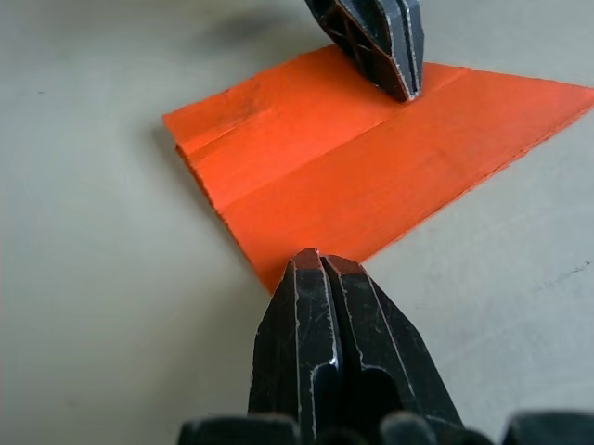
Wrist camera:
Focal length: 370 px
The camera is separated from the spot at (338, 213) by 11.2cm.
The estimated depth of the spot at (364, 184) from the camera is 11.7cm.
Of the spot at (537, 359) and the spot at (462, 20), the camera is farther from the spot at (462, 20).
